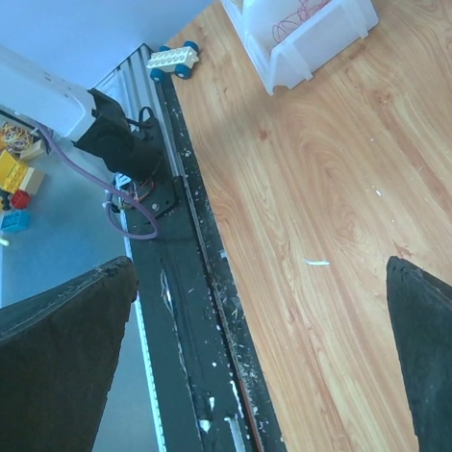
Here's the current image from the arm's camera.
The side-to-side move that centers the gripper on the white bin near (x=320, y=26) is 2.5 inches to the right.
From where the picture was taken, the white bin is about 19.9 inches away.
